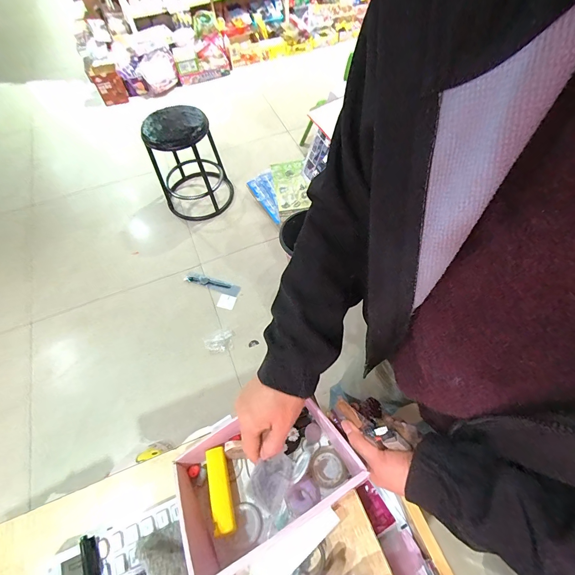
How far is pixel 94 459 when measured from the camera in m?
1.169

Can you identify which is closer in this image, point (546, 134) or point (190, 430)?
point (546, 134)

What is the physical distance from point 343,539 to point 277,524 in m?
0.084

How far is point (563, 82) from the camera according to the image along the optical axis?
14.3 centimetres

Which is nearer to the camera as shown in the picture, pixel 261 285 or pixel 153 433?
pixel 153 433

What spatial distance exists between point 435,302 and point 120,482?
447mm

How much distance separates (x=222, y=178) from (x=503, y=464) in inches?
69.62

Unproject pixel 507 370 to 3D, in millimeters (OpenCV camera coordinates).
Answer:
(133, 50, 192)

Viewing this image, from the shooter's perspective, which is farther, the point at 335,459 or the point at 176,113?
the point at 176,113

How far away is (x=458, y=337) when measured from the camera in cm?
21.1

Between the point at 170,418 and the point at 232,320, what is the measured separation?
449 mm

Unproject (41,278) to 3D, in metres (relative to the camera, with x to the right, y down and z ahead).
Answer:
(-1.313, -0.050, 1.695)

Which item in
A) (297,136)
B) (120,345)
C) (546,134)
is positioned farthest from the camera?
(297,136)

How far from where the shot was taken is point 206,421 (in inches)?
47.57

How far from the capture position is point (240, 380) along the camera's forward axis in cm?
128.5

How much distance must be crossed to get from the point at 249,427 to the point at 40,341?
4.800 ft

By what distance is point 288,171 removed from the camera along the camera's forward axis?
1.859m

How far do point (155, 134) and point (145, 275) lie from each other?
2.095 feet

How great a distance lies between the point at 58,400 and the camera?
49.15 inches

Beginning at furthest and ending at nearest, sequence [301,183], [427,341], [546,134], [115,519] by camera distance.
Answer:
[301,183] → [115,519] → [427,341] → [546,134]

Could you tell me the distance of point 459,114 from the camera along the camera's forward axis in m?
0.164

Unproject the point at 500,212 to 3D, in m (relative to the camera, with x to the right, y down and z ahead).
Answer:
(0.116, -0.041, 0.174)

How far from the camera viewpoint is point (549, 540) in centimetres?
23.2
